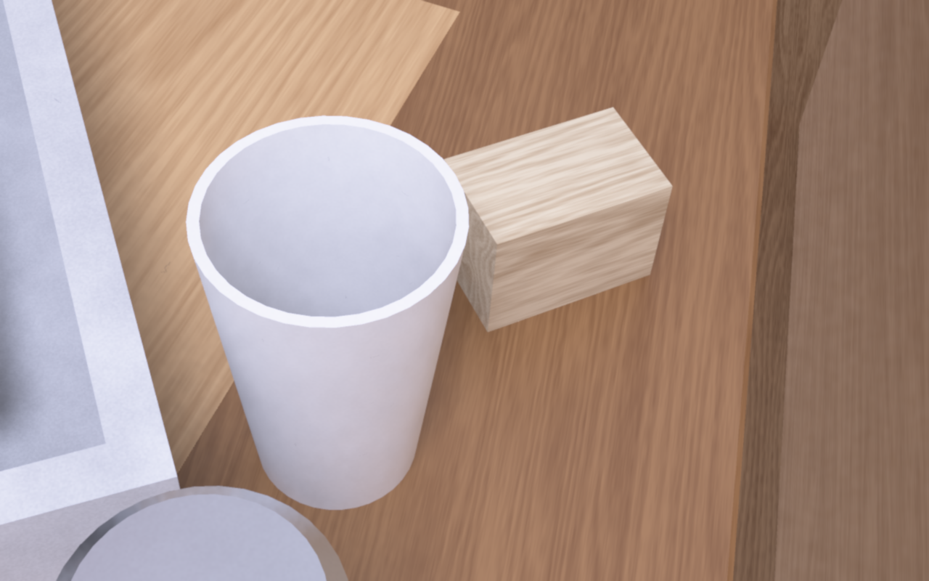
(1) What distance is there between the block located at x=557, y=216 and the surface at x=255, y=265? Round it.
Solution: ~10 centimetres
(2) From the surface at x=3, y=323, how far is the cup located at x=330, y=256? Round it.
Solution: ~12 centimetres
(3) The surface at x=42, y=502 nearer to the lens than the block located at x=557, y=216? Reply YES or NO.
Solution: YES
